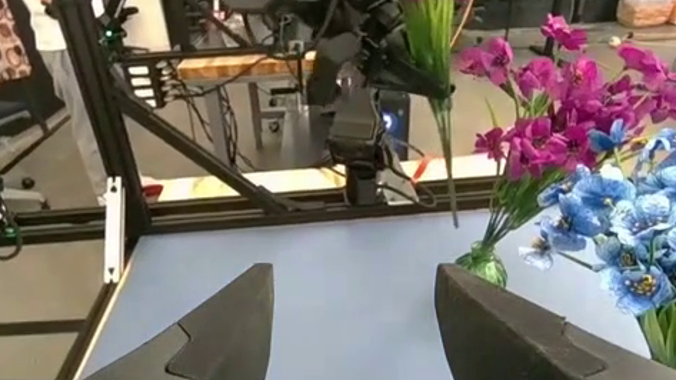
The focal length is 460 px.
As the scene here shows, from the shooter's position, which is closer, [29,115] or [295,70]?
[295,70]

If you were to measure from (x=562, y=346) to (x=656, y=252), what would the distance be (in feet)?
0.653

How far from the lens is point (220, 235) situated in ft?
2.341

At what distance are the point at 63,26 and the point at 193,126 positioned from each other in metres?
1.306

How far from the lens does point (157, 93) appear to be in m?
1.772

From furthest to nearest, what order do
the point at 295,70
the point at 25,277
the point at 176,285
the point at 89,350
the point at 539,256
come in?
the point at 25,277
the point at 295,70
the point at 176,285
the point at 89,350
the point at 539,256

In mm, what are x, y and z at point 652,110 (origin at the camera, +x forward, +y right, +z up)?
(337, 224, 56)

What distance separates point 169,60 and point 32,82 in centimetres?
244.1

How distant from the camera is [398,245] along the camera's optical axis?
0.674 metres

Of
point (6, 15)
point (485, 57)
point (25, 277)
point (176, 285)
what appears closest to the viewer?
point (485, 57)

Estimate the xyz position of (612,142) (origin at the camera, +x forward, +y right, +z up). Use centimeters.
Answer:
(33.2, 19.4, 3.4)

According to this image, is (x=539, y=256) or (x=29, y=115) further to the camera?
(x=29, y=115)

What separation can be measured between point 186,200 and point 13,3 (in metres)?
3.506

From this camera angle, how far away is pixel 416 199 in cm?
73.2

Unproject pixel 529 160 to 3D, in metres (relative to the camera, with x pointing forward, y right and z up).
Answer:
(0.328, 0.134, 0.020)

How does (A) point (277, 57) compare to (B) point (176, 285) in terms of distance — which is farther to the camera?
(A) point (277, 57)

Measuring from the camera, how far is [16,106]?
94.90 inches

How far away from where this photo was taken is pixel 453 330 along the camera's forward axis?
0.096 meters

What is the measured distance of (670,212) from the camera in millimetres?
218

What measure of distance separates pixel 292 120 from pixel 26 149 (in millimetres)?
1963

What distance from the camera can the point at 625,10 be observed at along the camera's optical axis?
4887mm

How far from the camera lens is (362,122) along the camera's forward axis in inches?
26.18

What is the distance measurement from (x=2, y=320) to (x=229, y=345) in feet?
7.218
